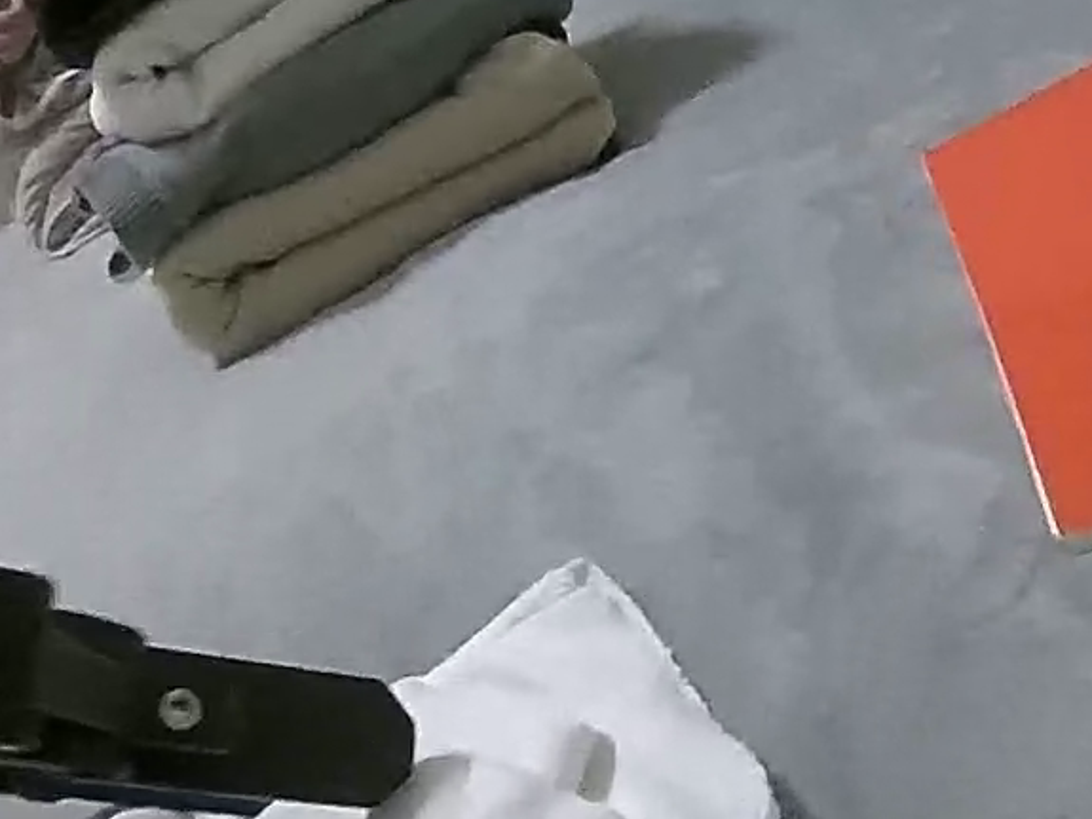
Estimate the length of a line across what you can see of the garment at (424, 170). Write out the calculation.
Actual size ≈ 18.3 cm
Opposite edges: (170, 312), (595, 76)
Apparent size = √((595 − 170)² + (312 − 76)²) = 486 px
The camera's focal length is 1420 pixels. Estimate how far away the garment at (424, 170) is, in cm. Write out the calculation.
Distance from the camera = focal length × actual size / apparent size = 1420 × 18.3 / 486 = 53.5 cm
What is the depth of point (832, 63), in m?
0.452
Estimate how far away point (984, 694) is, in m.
0.179
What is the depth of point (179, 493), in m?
0.410
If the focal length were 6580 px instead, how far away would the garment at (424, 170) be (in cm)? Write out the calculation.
Distance from the camera = focal length × actual size / apparent size = 6580 × 18.3 / 486 = 247.8 cm
